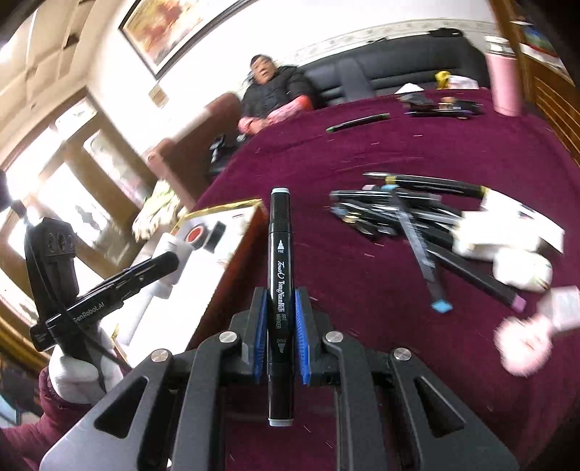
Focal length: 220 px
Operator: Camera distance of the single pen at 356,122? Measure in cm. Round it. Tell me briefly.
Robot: The single pen at 356,122 is at a depth of 42cm.
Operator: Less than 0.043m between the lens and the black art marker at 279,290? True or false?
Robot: False.
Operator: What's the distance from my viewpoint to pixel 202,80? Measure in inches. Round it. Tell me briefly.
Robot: The z-distance from the camera to pixel 202,80 is 62in.
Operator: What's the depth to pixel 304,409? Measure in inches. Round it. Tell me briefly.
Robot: The depth of pixel 304,409 is 6in.
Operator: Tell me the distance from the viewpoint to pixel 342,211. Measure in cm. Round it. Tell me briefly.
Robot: In camera coordinates, pixel 342,211 has a depth of 27cm.
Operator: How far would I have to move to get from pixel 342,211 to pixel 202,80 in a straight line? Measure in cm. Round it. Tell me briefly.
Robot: Between pixel 342,211 and pixel 202,80, the distance is 209cm.
